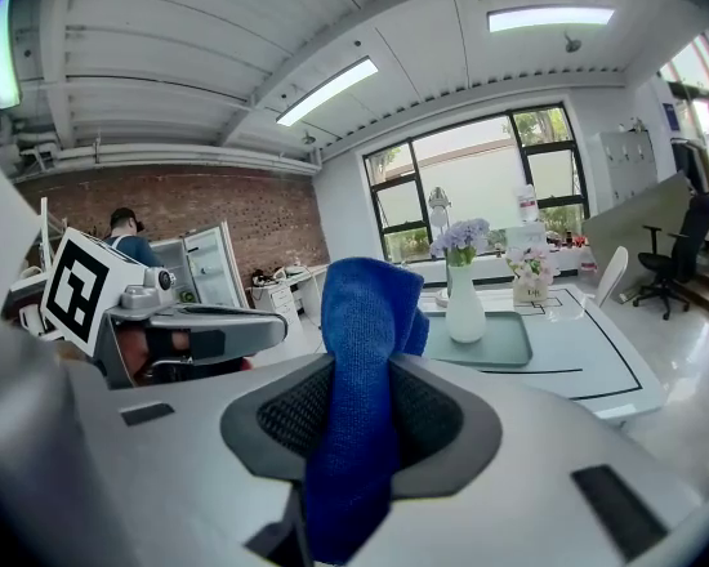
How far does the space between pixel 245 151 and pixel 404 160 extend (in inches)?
101.46

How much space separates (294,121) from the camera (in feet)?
5.753

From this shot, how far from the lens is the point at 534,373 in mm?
286

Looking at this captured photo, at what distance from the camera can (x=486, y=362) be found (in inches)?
14.56

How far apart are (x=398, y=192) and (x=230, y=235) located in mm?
2870

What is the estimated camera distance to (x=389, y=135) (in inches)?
106.62

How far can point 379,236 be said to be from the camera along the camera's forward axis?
3.569m

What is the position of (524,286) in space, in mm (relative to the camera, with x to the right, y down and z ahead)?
(564, 22, 522)

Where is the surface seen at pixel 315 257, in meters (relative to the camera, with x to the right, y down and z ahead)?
(-0.788, -0.520, 3.834)

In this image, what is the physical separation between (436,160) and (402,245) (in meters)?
1.632

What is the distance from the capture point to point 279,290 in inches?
97.05

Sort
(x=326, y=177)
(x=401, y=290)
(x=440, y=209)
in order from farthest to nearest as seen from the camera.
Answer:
1. (x=326, y=177)
2. (x=440, y=209)
3. (x=401, y=290)

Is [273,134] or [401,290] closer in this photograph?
[401,290]

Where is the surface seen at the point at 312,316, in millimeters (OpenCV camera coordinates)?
(-719, 567, 3326)

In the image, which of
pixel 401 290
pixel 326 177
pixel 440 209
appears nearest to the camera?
pixel 401 290

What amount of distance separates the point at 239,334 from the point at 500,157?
368.1 cm

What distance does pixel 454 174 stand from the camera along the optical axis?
2672mm

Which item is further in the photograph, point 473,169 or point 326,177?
point 326,177

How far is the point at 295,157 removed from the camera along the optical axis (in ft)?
10.897

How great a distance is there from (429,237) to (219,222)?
3.056 m

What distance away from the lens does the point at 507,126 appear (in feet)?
6.366

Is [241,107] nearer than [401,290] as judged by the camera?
No

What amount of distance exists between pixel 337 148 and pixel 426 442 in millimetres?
4056
